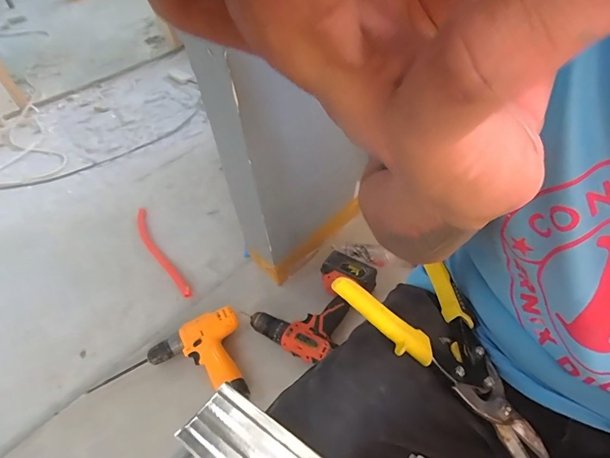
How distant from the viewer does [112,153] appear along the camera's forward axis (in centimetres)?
127.2

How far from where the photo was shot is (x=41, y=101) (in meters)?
1.44

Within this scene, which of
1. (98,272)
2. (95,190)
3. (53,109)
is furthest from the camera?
(53,109)

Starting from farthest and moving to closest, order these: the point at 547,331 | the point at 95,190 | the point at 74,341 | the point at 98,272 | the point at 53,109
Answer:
1. the point at 53,109
2. the point at 95,190
3. the point at 98,272
4. the point at 74,341
5. the point at 547,331

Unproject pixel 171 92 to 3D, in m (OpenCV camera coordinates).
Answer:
(-0.584, -0.599, 1.550)

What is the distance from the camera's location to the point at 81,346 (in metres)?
0.79

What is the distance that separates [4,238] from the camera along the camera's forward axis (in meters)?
0.97

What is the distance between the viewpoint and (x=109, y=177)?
118.9 centimetres

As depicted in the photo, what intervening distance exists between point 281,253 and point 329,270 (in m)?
0.11

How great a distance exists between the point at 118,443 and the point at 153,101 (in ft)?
4.33

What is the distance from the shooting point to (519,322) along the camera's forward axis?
320 mm

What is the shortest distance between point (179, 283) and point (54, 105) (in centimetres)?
113.3

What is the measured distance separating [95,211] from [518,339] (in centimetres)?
112.7

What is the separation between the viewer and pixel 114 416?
24.85 inches

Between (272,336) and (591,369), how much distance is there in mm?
533

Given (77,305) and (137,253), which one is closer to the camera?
(77,305)

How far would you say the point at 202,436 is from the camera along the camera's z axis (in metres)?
0.25

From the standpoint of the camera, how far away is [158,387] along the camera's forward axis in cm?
66.5

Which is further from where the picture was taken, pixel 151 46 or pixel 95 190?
pixel 151 46

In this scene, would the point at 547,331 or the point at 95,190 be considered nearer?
the point at 547,331

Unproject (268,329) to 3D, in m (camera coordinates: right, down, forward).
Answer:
(-0.073, 0.204, 0.715)

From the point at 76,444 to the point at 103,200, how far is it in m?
0.72

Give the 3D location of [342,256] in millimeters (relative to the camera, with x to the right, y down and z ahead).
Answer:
(82, 60, 777)
